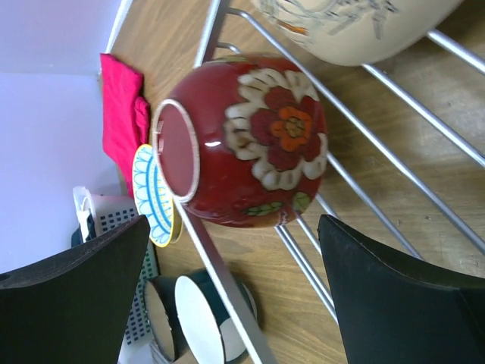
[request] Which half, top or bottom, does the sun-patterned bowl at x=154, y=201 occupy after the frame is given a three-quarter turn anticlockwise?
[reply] top
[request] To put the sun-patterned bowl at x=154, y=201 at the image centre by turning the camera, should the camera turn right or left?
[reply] left
